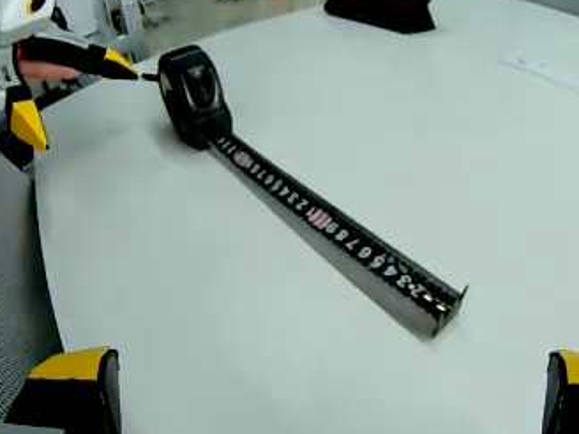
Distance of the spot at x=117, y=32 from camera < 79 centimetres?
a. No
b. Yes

a

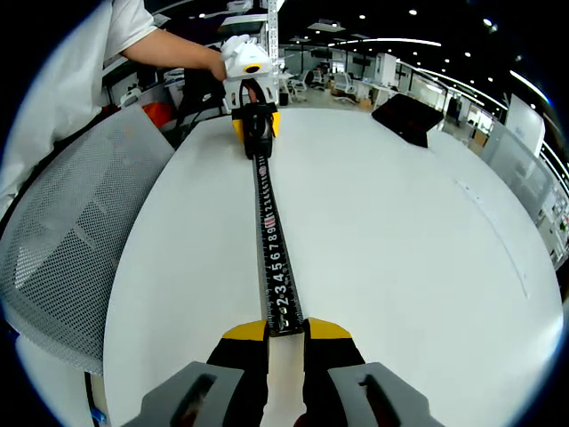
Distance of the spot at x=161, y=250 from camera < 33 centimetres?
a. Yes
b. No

a

